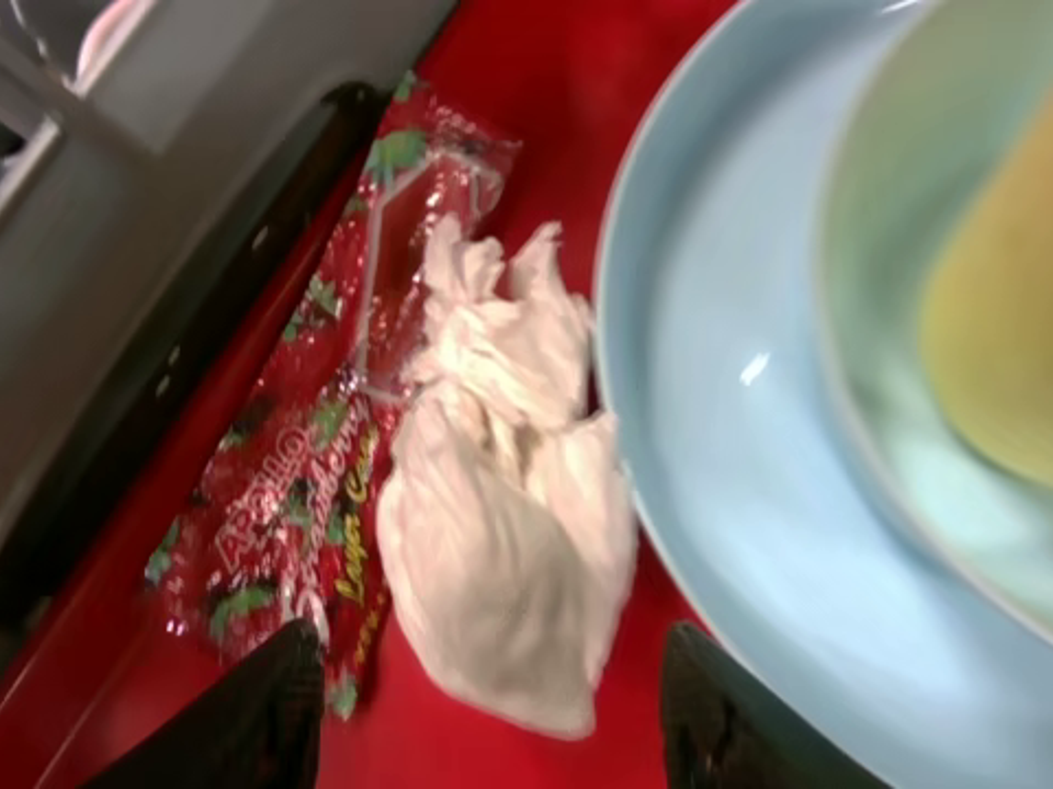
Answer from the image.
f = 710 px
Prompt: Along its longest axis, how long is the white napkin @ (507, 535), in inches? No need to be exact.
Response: 3 inches

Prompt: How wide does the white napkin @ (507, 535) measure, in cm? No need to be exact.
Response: 4 centimeters

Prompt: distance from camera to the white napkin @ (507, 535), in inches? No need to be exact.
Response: 5 inches

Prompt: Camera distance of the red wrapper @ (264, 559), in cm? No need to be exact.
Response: 15 centimeters

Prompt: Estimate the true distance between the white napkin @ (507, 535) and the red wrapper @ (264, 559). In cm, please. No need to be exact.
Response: 6 centimeters

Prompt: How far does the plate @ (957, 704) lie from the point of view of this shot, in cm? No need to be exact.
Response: 13 centimeters

